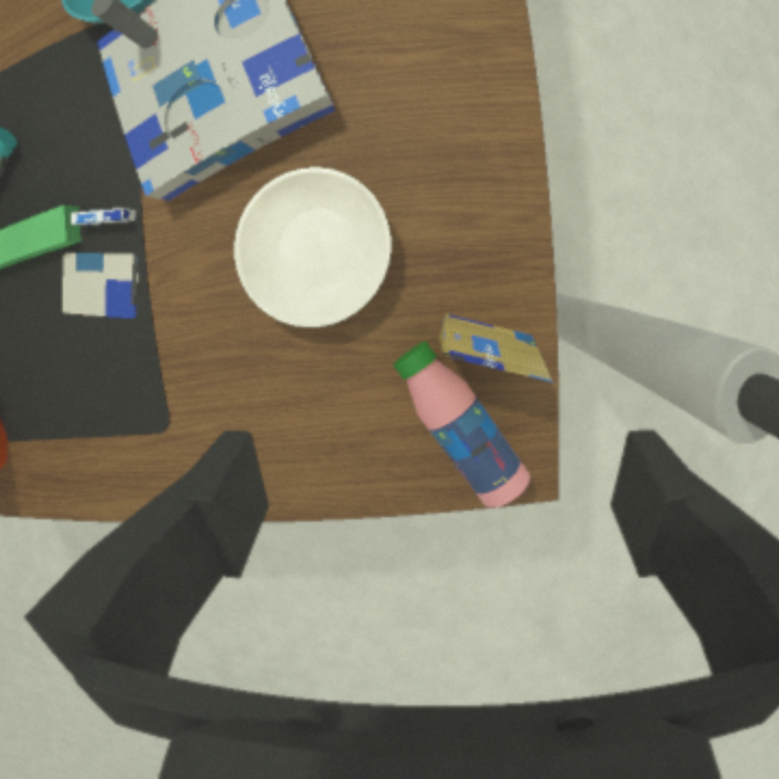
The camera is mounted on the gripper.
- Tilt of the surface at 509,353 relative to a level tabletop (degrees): 77°
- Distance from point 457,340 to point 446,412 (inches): 2 inches
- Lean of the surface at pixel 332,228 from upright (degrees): 90°
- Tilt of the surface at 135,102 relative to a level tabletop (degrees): 0°
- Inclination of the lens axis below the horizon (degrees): 75°
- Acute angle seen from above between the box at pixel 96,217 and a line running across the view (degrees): 3°
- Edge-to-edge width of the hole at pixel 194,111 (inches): 2 inches
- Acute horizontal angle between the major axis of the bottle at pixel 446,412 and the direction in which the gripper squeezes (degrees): 56°
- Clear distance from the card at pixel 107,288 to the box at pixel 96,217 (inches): 1 inch
